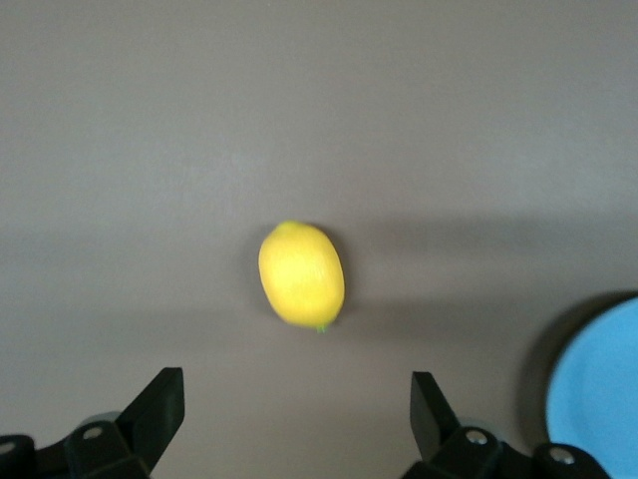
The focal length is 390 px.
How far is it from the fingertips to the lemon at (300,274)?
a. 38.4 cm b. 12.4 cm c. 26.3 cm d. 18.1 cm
b.

